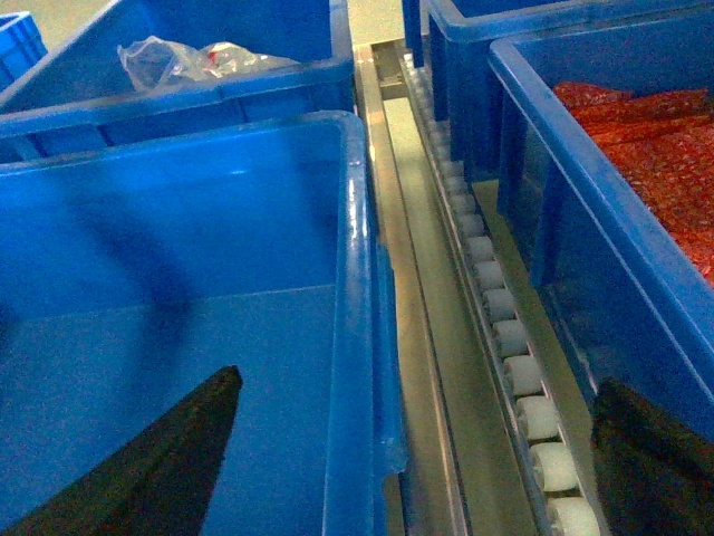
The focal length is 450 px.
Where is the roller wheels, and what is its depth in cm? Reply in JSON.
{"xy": [508, 335], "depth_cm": 36.9}
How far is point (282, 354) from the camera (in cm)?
36.2
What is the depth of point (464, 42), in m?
0.391
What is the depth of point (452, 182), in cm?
51.9
